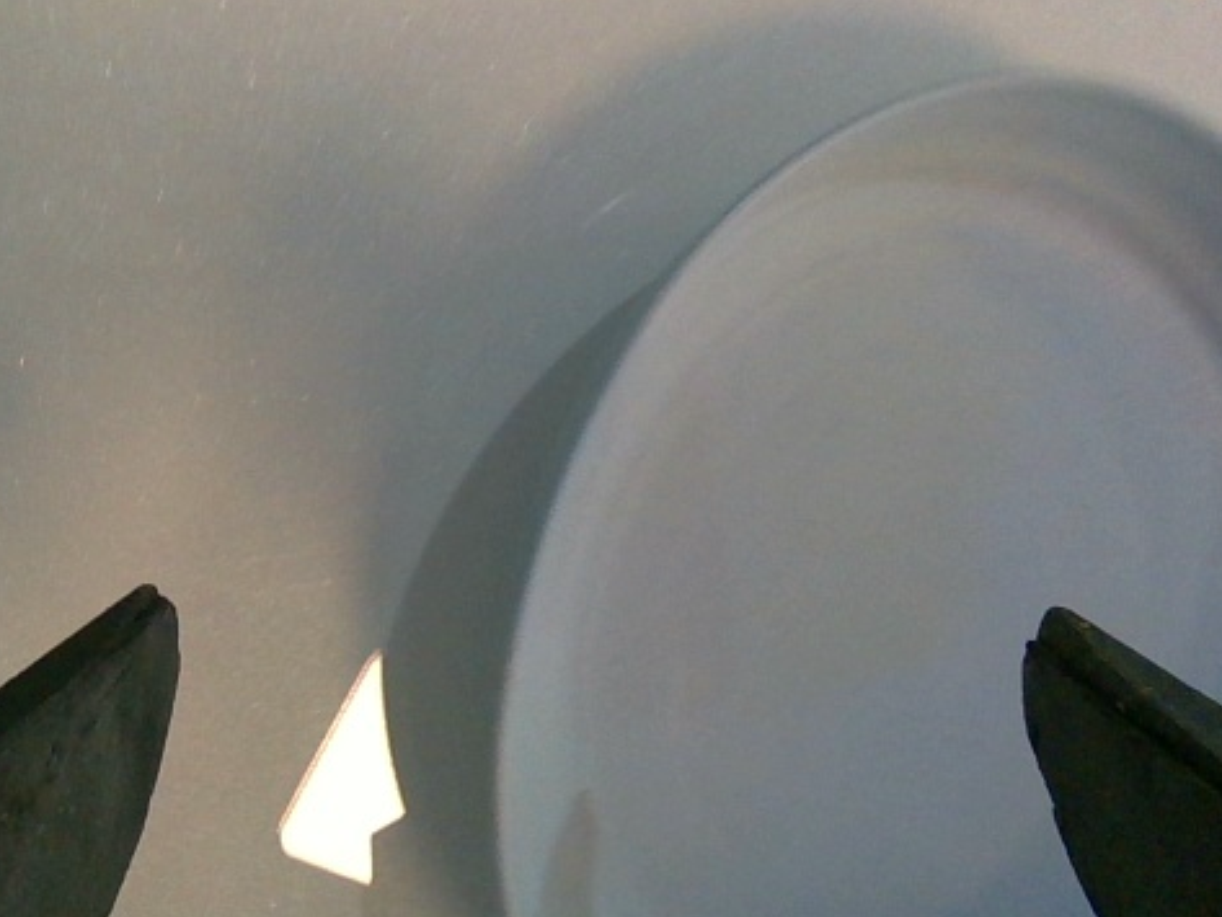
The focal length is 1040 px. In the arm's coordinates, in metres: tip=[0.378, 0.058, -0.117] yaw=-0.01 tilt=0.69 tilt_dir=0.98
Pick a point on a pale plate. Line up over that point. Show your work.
Pale plate: at (921, 608)
Going straight down, the gripper lands at: (400, 569)
Error right in the picture ≈ 0.096 m
Error up in the picture ≈ -0.009 m
Picture right, in the arm's axes = (cos(yaw), sin(yaw)) = (cos(-0.01), sin(-0.01)) = (1.000, -0.010)
Picture up, in the arm's axes = (-sin(yaw), cos(yaw)) = (0.010, 1.000)
Move = error right × picture right + error up × picture up = 0.096 × (1.000, -0.010) + (-0.009) × (0.010, 1.000) = (0.096, -0.010) m
New position = tip + move = (0.378, 0.058) + (0.096, -0.010) = (0.474, 0.048) m
Length of the move = √(0.096² + (-0.010)²) = 0.097 m
Lined up before moving (within 0.02 m)? 0.097 ≥ 0.02, so no
